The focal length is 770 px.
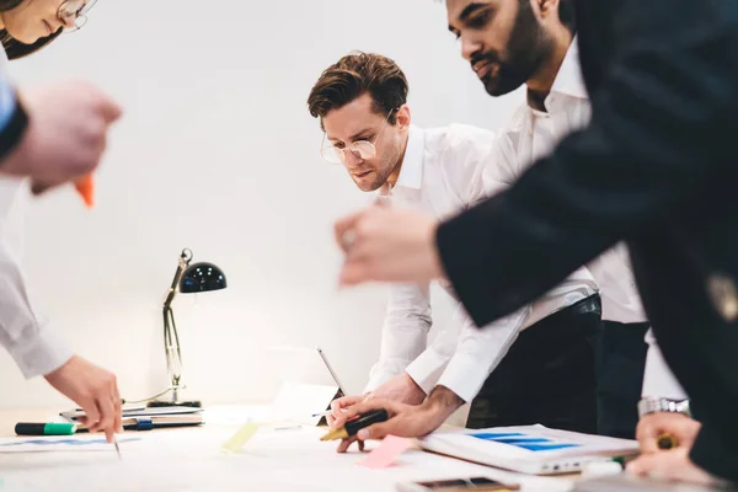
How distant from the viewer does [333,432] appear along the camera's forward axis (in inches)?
57.2

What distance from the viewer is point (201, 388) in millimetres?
2922

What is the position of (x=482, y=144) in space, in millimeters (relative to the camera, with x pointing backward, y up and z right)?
(-2479, 326, 366)

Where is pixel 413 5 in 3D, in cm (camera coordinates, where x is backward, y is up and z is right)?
(-334, 104, 19)

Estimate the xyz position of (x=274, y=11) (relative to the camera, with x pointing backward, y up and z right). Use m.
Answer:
(-3.15, 0.96, -0.38)

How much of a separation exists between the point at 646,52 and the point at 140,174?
253 cm

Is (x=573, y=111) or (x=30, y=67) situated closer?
(x=573, y=111)

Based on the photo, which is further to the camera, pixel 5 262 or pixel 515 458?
pixel 5 262

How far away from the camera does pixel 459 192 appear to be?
2.46 metres

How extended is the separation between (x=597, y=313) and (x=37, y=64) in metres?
2.16

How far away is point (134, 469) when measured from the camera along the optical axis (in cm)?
133

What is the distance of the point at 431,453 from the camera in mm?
1453

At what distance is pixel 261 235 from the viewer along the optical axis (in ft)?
10.1

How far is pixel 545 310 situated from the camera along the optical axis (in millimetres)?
2029

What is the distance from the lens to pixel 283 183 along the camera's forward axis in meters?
3.11

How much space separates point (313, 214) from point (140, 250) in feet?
2.26

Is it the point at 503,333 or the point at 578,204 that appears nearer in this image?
the point at 578,204

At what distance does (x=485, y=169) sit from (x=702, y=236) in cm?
133

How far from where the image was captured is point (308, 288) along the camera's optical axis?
3.11m

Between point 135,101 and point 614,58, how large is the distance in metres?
2.51

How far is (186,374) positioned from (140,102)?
1.05 m

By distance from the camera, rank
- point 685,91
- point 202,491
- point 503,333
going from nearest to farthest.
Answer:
point 685,91 < point 202,491 < point 503,333

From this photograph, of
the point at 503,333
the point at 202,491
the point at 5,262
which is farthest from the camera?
the point at 503,333
